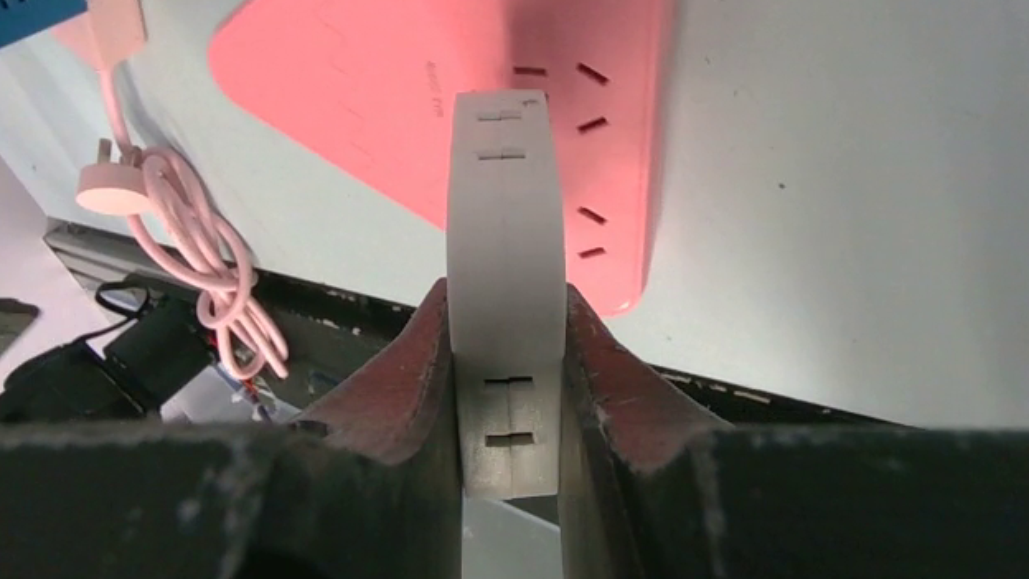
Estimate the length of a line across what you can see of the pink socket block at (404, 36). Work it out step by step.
Real size ~ 10.4 cm
Opposite edges: (231, 19), (663, 63)
Size in pixels = sqrt((663 - 231)**2 + (63 - 19)**2) = 434 px
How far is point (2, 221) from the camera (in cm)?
72.3
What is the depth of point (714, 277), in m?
0.22
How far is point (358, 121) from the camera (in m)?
0.19
